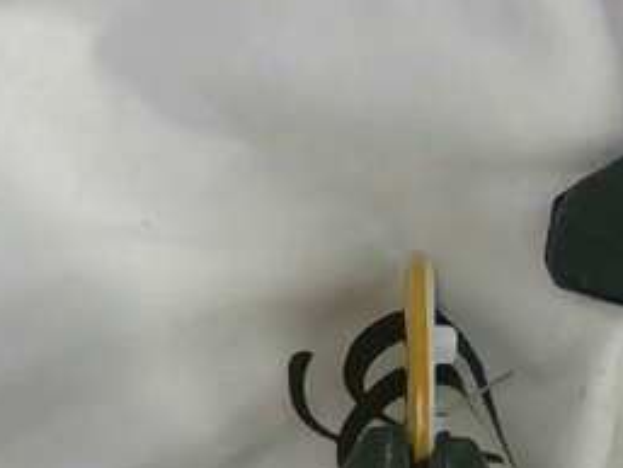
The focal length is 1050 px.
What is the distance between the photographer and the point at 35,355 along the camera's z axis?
0.159m

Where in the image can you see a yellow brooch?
(418, 328)

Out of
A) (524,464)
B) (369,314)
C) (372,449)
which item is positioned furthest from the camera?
(369,314)

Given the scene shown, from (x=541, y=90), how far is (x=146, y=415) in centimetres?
8.3

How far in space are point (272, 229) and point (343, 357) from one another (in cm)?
2.4

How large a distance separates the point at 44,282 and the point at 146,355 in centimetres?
1.8

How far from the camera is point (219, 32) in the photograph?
16.7 cm

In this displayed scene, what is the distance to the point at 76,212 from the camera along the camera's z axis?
0.165 metres

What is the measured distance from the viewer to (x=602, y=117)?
17.6 cm

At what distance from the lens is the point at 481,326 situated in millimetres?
162

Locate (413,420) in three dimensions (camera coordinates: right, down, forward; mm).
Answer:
(14, 25, 137)

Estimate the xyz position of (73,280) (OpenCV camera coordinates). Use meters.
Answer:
(-0.035, 0.007, 0.162)

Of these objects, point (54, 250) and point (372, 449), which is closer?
point (372, 449)

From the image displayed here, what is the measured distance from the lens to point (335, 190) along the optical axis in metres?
0.171

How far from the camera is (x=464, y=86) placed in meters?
0.170

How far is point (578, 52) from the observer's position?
0.580 ft

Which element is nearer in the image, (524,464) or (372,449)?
(372,449)

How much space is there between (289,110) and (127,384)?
4.9 cm
